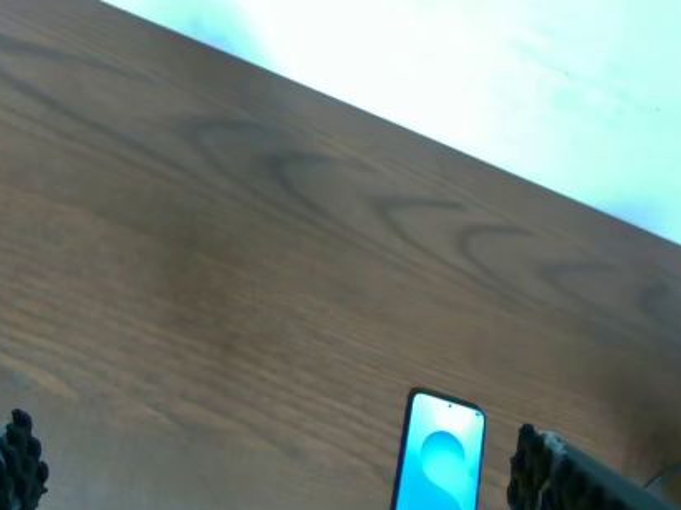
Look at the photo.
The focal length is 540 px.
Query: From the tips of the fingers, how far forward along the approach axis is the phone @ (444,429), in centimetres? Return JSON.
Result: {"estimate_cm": 29.0}
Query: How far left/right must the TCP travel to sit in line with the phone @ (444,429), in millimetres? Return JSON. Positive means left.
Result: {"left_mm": -143}
